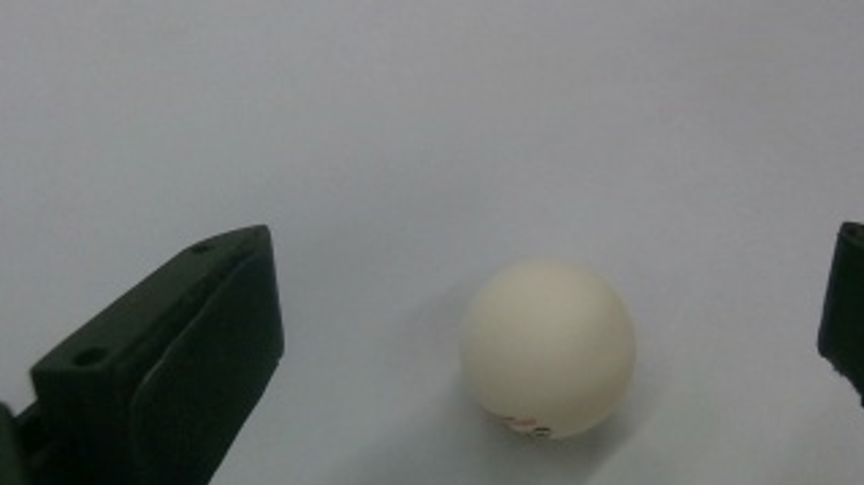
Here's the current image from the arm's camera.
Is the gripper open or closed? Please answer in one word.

Open

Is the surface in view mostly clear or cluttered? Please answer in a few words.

Mostly clear.

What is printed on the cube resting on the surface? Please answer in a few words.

It is a ball, not a cube.

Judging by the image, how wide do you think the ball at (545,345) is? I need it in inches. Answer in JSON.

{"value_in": 1.5}

